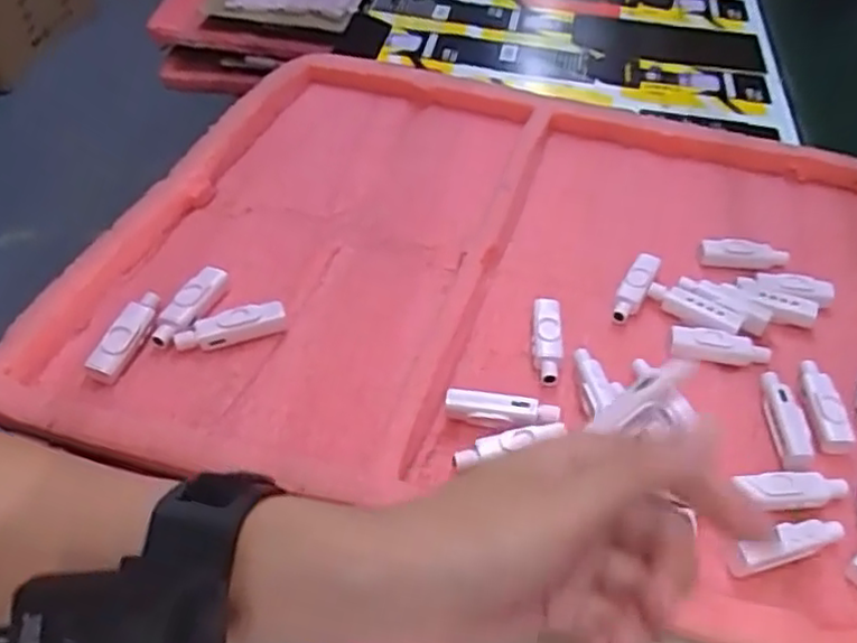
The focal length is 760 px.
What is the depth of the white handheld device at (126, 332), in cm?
39.0
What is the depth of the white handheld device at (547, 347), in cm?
41.4
